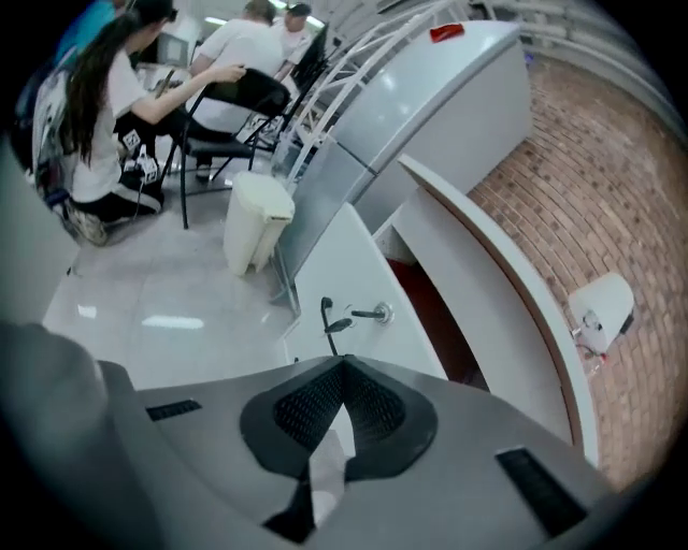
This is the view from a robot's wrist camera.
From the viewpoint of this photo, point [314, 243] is 624 mm away.
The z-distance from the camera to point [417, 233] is 216 mm.
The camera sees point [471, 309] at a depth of 151 mm.
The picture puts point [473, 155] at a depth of 446 mm.
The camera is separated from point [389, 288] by 145 mm.
